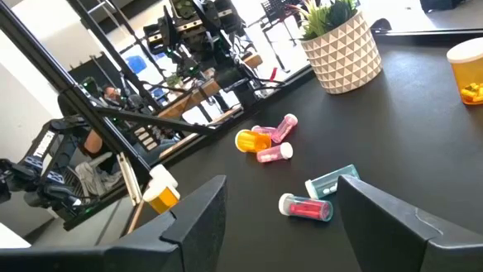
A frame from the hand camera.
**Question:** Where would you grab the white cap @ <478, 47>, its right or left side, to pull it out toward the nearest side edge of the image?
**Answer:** right

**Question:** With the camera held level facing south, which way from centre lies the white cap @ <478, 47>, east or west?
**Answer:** west

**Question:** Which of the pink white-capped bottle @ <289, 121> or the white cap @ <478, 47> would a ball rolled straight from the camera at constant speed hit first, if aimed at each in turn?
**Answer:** the white cap

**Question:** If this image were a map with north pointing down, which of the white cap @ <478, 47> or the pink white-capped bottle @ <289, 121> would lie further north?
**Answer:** the pink white-capped bottle

